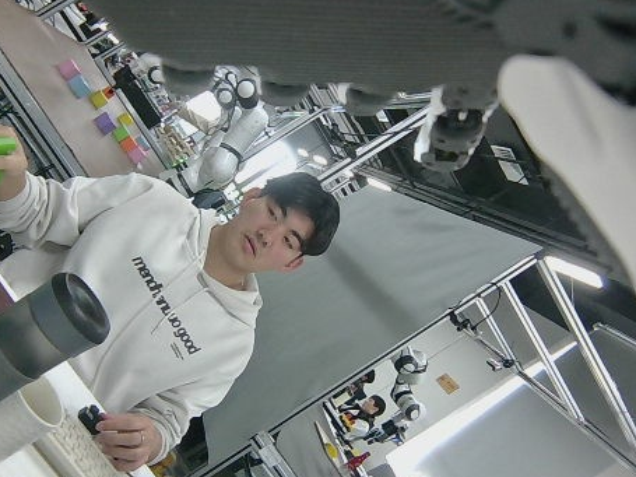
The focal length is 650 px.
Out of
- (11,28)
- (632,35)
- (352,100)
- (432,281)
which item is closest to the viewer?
(632,35)

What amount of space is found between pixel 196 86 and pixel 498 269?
8.027 feet

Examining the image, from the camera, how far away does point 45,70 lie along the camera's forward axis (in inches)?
93.47

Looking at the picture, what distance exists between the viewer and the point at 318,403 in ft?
7.680

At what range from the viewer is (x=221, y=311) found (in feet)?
4.269

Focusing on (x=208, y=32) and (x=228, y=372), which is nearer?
(x=208, y=32)

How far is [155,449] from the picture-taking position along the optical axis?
107.9 cm

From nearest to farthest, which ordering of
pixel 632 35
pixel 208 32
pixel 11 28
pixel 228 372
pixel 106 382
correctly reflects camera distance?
1. pixel 632 35
2. pixel 208 32
3. pixel 106 382
4. pixel 228 372
5. pixel 11 28

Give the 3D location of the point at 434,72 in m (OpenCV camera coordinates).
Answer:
(0.018, -0.026, 0.101)

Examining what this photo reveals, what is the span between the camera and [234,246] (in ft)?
4.153

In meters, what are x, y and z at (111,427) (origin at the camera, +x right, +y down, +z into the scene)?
(-0.311, 0.284, 0.966)

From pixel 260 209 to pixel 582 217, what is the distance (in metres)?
1.166

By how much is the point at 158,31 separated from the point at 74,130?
2290mm

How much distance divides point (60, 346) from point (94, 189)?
78.3 centimetres

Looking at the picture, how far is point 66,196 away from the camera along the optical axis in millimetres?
1241

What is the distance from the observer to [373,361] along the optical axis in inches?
93.38

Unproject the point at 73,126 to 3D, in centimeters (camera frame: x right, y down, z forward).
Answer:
(-85.1, -38.9, 223.6)

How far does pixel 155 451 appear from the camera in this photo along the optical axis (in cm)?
108.8

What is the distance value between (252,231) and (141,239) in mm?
219

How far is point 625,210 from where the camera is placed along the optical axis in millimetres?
85

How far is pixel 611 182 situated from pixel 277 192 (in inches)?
46.24

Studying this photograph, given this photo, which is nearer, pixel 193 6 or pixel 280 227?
pixel 193 6

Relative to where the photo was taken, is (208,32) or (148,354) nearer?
(208,32)
